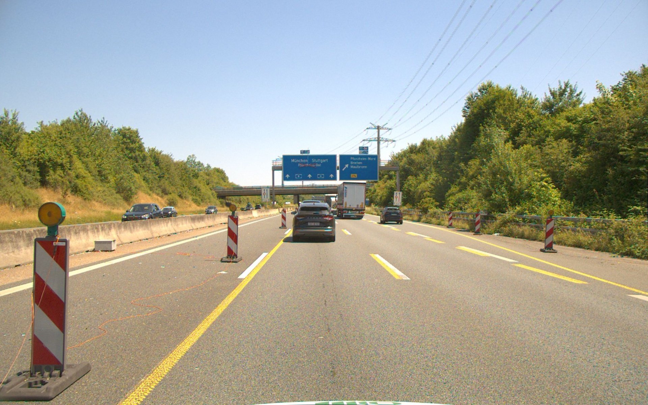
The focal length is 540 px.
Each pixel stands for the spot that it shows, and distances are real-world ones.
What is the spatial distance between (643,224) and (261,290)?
1592cm

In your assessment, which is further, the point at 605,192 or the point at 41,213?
the point at 41,213

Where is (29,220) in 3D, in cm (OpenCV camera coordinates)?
(-2596, 173, 4720)

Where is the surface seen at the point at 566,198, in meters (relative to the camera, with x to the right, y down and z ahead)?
(13.82, -0.03, 31.80)

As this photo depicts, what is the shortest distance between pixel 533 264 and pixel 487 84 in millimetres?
55878

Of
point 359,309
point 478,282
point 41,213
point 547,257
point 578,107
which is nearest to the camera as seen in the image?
point 359,309

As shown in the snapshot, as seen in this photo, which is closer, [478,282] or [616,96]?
[478,282]

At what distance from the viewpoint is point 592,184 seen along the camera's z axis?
95.6 feet

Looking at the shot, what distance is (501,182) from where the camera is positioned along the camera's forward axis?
1427 inches

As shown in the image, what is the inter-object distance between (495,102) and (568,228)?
1662 inches

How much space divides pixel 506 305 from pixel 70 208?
63890 mm

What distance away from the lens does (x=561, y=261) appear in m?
16.0

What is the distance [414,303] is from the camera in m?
8.60

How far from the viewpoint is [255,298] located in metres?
8.90

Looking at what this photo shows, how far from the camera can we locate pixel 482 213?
3730 cm

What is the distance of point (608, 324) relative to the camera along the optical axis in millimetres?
7291

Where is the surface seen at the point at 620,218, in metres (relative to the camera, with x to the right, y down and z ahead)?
(12.32, 0.76, 23.03)

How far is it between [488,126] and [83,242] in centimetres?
5409

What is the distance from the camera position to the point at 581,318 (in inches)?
303

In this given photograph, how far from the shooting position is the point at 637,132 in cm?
2747

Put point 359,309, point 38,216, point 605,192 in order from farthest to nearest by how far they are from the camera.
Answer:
point 38,216 > point 605,192 > point 359,309

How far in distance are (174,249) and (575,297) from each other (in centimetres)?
1269

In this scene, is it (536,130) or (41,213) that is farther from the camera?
(41,213)
